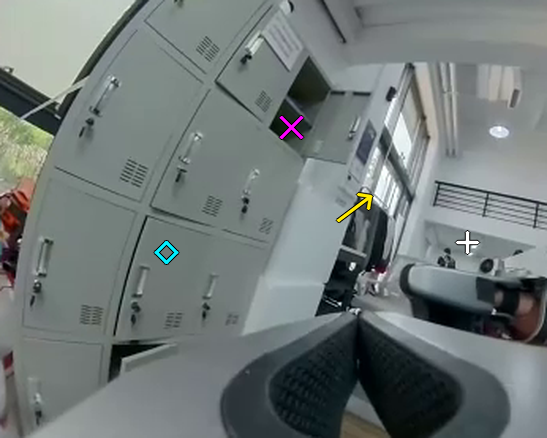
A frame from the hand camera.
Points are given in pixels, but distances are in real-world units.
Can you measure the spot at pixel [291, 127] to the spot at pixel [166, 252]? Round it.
88 cm.
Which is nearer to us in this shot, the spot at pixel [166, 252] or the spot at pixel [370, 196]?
The spot at pixel [166, 252].
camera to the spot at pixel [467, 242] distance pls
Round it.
475 cm.
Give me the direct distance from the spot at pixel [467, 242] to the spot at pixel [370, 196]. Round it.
439 cm.
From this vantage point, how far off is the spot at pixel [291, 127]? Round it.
127 cm.
